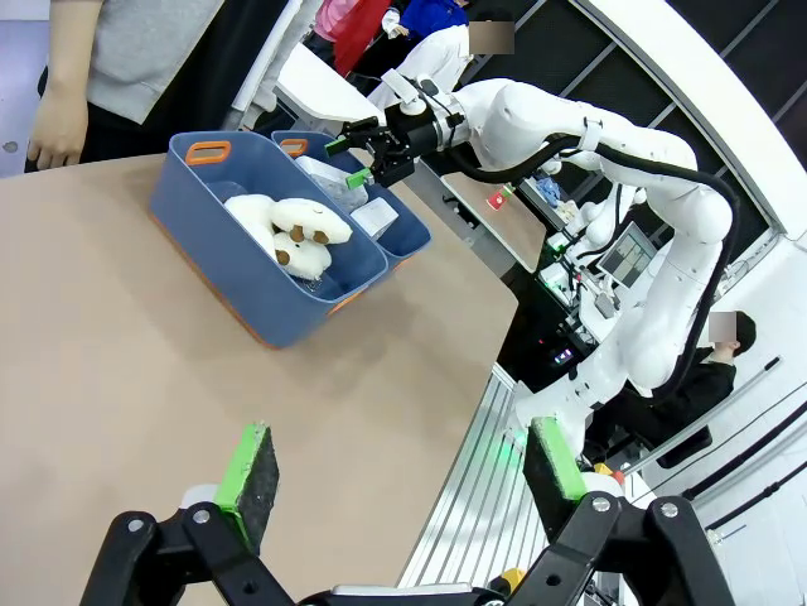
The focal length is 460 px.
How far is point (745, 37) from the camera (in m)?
2.70
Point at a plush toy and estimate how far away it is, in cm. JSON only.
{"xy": [307, 220], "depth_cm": 53.4}
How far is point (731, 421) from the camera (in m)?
2.29
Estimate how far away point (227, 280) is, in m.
0.46
